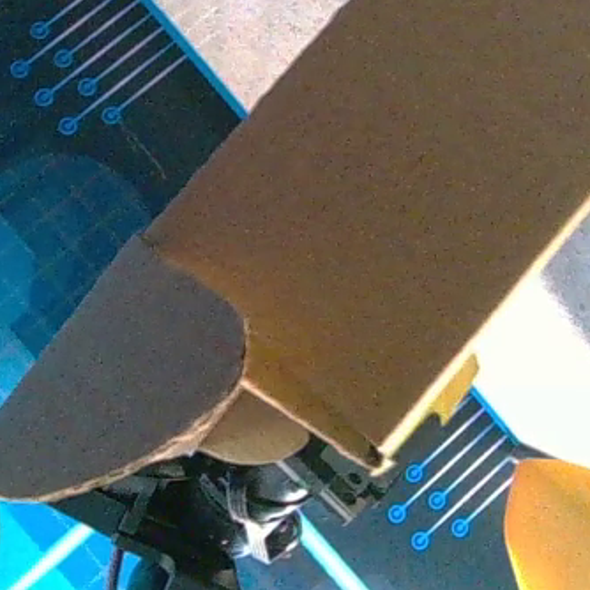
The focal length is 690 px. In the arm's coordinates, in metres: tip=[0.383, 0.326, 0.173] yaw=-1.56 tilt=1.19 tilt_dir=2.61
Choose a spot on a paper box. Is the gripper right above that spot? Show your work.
Paper box: pixel (449, 110)
Spot straight below the gripper: right of the image
Error right in the image: about -0.023 m
Error up in the image: about 0.013 m
Image right, in the arm's axes = (cos(yaw), sin(yaw)) = (cos(-1.56), sin(-1.56)) = (0.011, -1.000)
Image up, in the arm's axes = (-sin(yaw), cos(yaw)) = (1.000, 0.011)
Move = error right * image right + error up * image up = -0.023 * (0.011, -1.000) + 0.013 * (1.000, 0.011) = (0.013, 0.023) m
Target = tip + move = (0.383, 0.326) + (0.013, 0.023) = (0.396, 0.349) m
Length of the move = sqrt(0.013^2 + 0.023^2) = 0.026 m
Lined up (within 0.02 m)? 0.026 >= 0.02, so no
